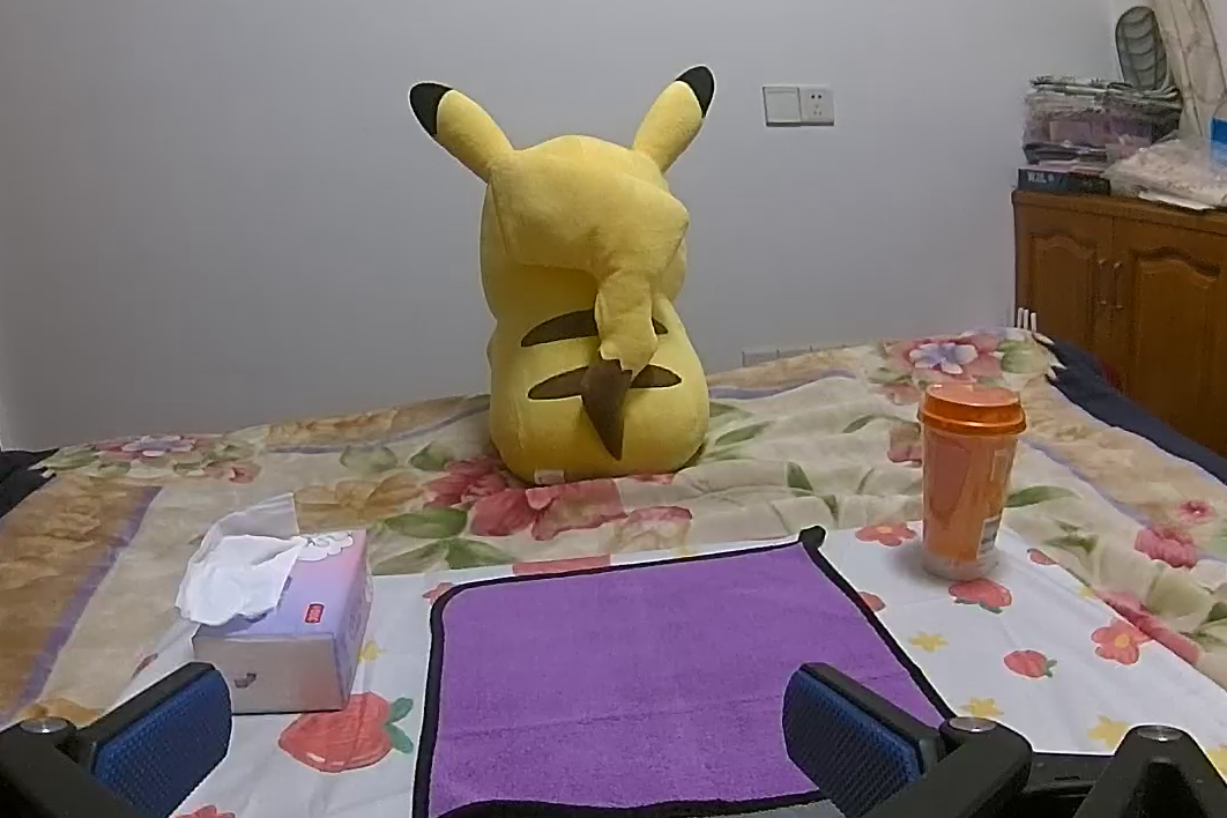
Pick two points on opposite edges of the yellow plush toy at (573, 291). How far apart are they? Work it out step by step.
Physical size ≈ 35.5 cm
Opposite edges: (564, 136), (584, 478)
Apparent size = √((584 − 564)² + (478 − 136)²) = 343 px
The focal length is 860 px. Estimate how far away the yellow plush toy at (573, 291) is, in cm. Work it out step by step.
Depth = focal length × physical size ÷ apparent size = 860 × 35.5 ÷ 343 = 89.0 cm
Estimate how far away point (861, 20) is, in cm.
167.3
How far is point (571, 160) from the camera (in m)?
0.82
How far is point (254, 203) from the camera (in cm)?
174.4
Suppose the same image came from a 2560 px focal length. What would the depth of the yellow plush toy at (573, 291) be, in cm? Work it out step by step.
Depth = focal length × physical size ÷ apparent size = 2560 × 35.5 ÷ 343 = 265.0 cm
